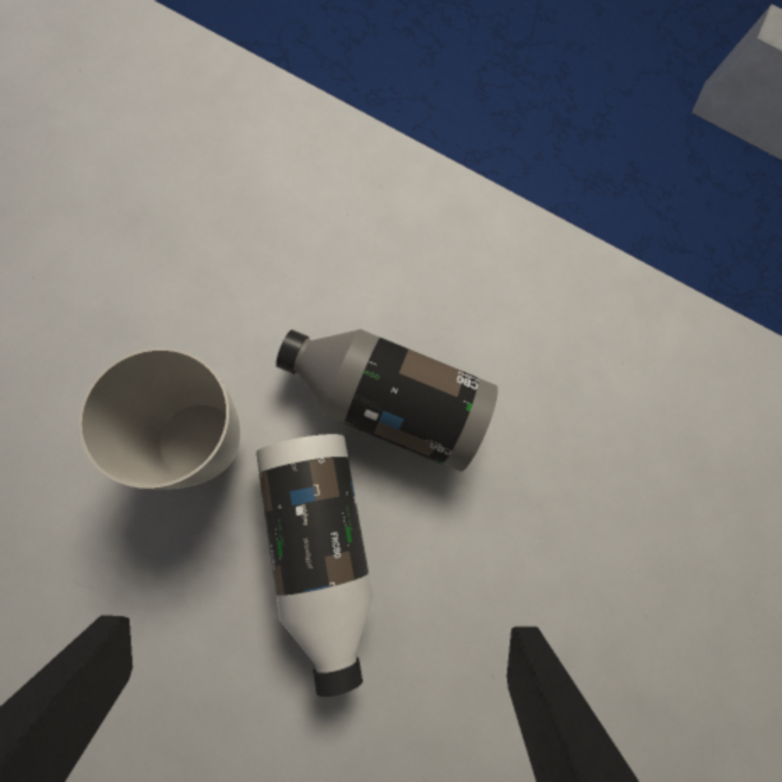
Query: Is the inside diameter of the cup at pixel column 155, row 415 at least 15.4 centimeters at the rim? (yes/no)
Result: No.
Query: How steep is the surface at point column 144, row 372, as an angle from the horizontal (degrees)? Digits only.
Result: 87
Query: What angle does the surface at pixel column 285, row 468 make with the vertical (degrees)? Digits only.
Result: 69
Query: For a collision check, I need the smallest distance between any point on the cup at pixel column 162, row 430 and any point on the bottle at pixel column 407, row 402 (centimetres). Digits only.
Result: 4.1
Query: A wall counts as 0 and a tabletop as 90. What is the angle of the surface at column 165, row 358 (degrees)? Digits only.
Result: 2
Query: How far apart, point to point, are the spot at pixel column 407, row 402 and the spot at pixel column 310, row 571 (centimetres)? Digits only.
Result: 12.1
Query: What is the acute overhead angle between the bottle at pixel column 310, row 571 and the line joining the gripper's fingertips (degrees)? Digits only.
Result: 77
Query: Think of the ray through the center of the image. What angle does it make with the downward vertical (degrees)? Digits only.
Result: 16
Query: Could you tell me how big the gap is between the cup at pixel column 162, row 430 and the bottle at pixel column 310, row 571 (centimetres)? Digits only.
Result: 1.2
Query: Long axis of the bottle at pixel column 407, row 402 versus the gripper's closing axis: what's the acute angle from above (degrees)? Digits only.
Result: 20
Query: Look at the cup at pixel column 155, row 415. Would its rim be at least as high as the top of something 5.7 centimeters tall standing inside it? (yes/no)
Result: Yes.
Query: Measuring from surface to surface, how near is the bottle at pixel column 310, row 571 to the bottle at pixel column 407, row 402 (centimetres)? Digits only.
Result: 0.9
